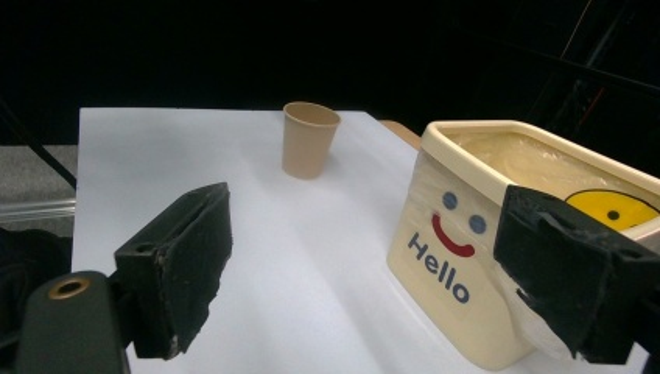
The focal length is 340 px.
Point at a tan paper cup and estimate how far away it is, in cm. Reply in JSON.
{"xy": [301, 136], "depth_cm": 40.9}
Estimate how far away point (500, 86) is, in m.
1.254
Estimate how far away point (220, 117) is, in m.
0.556
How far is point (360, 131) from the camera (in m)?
0.632
